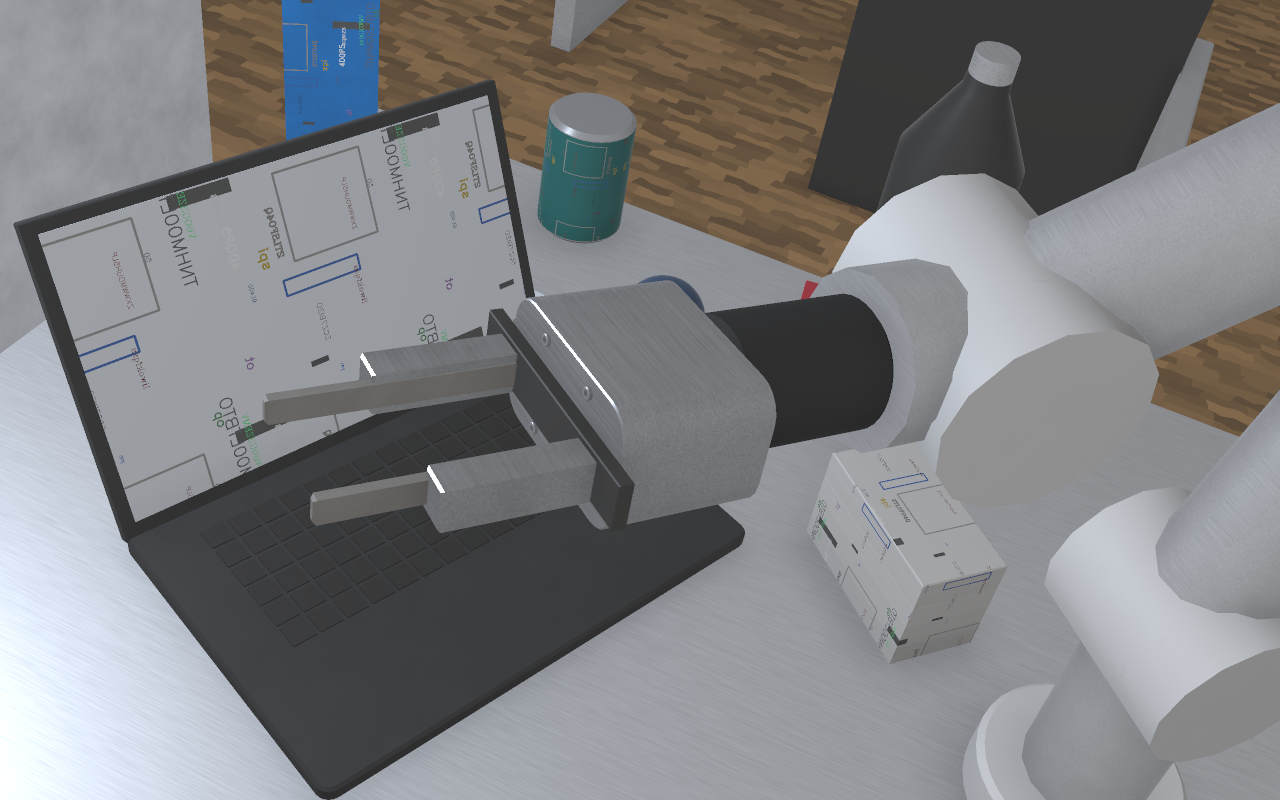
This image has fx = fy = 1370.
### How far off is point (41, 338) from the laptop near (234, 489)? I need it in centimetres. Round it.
around 22 cm

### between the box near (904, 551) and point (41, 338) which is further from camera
point (41, 338)

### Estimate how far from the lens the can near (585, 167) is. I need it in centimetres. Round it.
around 114 cm

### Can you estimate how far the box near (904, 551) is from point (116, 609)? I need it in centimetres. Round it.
around 49 cm

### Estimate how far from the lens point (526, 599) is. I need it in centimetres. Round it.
around 88 cm

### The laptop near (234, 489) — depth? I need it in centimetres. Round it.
around 91 cm

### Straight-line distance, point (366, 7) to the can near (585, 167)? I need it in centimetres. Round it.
around 21 cm

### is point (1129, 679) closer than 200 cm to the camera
yes

